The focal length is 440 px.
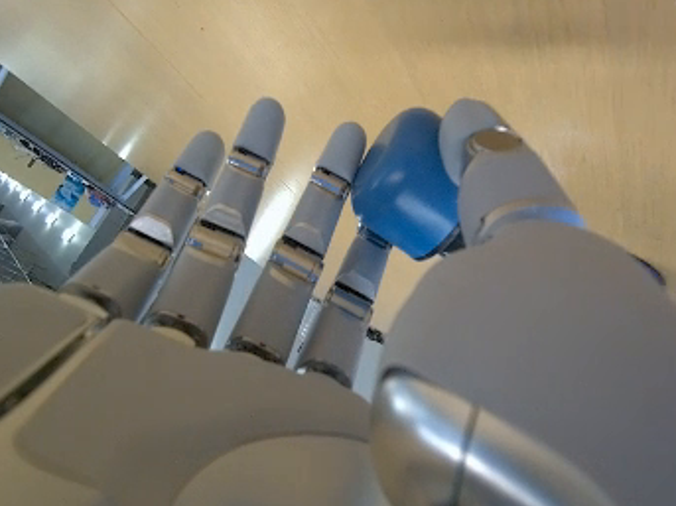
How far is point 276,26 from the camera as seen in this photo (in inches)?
11.33

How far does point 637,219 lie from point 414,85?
148 millimetres

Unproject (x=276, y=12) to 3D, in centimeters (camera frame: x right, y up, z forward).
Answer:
(-4.0, 14.1, 27.4)

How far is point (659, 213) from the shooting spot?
248 mm

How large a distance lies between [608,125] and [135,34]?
424 millimetres

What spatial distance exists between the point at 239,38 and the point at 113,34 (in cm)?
22.7

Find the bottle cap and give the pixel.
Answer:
[401,182]

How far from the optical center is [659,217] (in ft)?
0.82

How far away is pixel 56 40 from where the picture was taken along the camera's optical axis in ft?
1.92

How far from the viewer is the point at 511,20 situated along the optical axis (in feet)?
0.63

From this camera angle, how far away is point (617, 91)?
194 mm

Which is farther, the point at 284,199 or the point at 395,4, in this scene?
the point at 284,199

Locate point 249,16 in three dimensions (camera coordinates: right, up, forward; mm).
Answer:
(-62, 150, 295)

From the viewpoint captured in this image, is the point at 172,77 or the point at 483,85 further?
the point at 172,77

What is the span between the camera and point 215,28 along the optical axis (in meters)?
0.33

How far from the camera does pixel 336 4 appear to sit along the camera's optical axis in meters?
0.24

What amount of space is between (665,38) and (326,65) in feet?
0.62

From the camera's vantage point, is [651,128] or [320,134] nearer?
[651,128]
